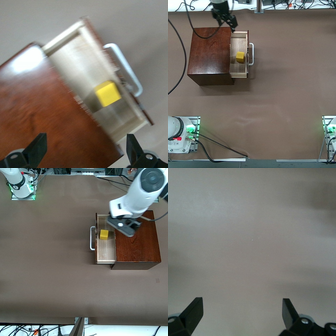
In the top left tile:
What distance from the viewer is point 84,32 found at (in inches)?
13.65

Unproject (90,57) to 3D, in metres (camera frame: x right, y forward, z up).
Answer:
(0.024, 0.491, 0.095)

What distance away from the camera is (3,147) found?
1.043 ft

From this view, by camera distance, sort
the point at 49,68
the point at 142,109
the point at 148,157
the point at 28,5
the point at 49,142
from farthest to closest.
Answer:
the point at 28,5, the point at 142,109, the point at 49,142, the point at 49,68, the point at 148,157

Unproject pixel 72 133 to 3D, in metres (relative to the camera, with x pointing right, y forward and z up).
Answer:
(-0.026, 0.320, -0.116)

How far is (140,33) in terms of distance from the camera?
19.01 inches

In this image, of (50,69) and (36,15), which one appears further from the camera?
(36,15)

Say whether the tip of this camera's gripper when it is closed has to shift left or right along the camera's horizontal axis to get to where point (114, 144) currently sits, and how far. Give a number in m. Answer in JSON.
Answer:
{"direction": "right", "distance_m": 0.072}

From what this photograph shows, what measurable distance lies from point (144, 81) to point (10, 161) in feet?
1.677

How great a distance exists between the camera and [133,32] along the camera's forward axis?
1.579 feet

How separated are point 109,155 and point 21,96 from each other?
0.834 ft

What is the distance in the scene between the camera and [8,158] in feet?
0.349

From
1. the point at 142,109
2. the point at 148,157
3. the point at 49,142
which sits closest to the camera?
the point at 148,157

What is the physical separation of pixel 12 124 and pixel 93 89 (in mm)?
283

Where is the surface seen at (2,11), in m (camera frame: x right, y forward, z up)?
(-0.260, 0.458, 0.233)

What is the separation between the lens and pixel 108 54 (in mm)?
315

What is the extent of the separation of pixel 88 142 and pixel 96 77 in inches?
9.58

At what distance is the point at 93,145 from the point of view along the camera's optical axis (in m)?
0.330

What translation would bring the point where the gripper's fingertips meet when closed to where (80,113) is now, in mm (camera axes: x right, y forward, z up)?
(-12, 147, -3)

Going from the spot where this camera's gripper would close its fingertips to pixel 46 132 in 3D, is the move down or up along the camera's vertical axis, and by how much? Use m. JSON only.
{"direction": "down", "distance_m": 0.048}

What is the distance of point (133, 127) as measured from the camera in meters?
0.394

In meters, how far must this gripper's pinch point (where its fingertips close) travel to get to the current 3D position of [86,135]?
0.171

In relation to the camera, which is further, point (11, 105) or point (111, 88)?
point (111, 88)

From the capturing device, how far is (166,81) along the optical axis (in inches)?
20.48

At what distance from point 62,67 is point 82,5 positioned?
0.731 feet

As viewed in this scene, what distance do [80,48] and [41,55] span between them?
0.217 meters
